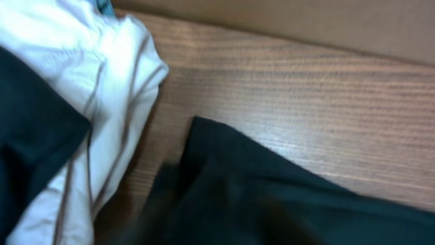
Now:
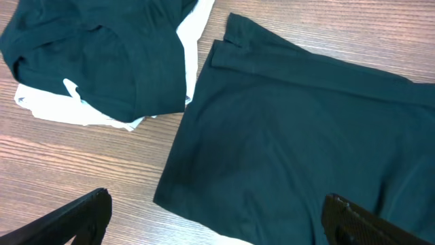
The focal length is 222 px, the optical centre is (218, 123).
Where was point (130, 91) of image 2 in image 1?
out of view
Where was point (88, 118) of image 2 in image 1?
out of view
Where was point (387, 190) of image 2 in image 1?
out of view
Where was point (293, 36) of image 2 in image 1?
[314, 157]
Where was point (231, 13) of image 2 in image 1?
[195, 115]
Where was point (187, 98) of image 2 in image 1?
out of view
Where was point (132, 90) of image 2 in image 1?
out of view
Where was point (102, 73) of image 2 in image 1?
out of view
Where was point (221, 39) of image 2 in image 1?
[175, 164]
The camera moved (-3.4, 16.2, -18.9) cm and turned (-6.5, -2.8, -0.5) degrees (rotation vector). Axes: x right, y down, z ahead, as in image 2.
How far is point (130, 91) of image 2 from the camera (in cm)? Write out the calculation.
Same point in image 1: out of view, so can't triangulate
Depth ≈ 26.5 cm
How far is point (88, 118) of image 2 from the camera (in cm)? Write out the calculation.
Same point in image 1: out of view, so can't triangulate
Depth ≈ 30.0 cm
